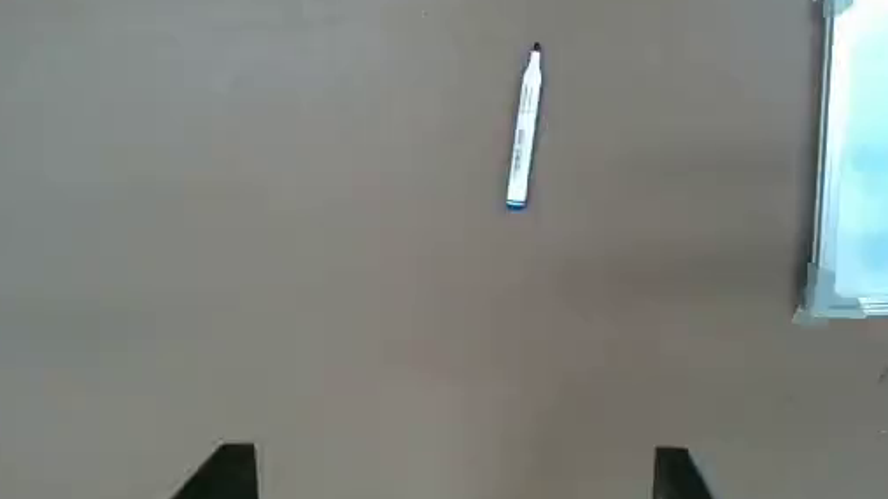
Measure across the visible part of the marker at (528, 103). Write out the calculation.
Actual size: about 13.7 cm
Edge pixels: (515, 209), (536, 44)
Apparent size = sqrt((536 - 515)^2 + (209 - 44)^2) = 166 px
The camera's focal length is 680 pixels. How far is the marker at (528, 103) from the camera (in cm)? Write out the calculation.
Distance = focal length * actual size / apparent size = 680 * 13.7 / 166 = 56.1 cm
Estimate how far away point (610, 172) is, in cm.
57.8
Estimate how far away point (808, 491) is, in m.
0.633
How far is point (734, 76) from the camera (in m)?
0.559
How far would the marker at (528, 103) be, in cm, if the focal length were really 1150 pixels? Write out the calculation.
Distance = focal length * actual size / apparent size = 1150 * 13.7 / 166 = 94.9 cm
